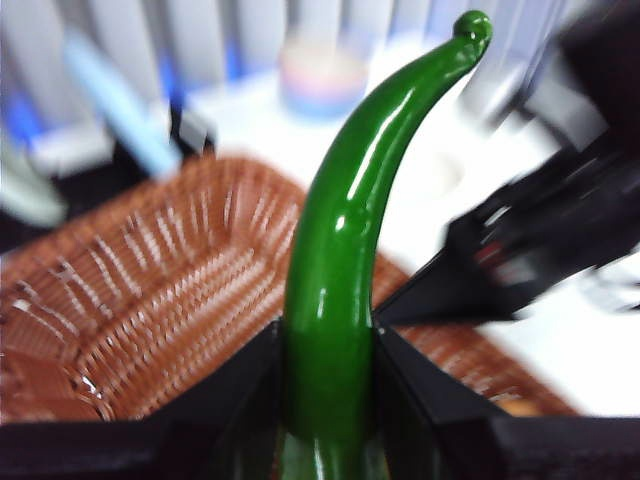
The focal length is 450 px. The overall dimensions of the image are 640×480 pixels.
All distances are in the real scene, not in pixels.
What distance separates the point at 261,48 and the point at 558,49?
0.686m

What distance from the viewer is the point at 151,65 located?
0.660m

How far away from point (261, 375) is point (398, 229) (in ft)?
1.536

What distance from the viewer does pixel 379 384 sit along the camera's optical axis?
4.21 inches

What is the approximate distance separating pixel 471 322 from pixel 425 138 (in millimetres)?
501

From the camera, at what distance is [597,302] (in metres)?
0.491

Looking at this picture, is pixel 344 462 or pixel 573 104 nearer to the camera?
pixel 344 462

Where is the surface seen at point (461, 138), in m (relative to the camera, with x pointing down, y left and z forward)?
(-0.157, -0.206, 0.700)

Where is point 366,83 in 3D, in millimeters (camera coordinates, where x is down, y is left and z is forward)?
(-235, -58, 679)

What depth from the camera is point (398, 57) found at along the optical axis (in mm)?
907

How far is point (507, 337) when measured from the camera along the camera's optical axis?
17.76 inches

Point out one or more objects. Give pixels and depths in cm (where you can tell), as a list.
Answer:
- basket [151,290]
- glossy green cucumber [345,230]: 11.1 cm

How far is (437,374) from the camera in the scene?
95mm

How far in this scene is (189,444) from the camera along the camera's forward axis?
6.0 centimetres

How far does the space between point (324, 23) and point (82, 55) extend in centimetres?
50.4

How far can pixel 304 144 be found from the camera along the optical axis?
675mm

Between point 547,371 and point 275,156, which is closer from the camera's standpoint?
point 547,371

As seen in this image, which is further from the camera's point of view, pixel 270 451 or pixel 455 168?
pixel 455 168
